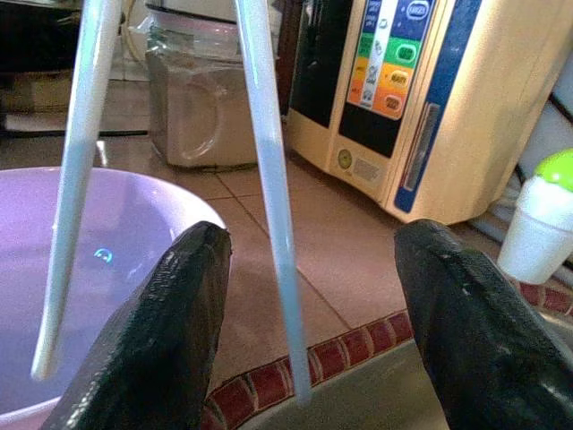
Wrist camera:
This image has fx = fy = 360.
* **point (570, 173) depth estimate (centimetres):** 24.7
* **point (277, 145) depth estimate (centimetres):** 7.4
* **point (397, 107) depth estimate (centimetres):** 28.7
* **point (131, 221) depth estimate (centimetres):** 19.8
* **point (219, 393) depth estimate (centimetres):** 16.4
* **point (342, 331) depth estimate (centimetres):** 21.3
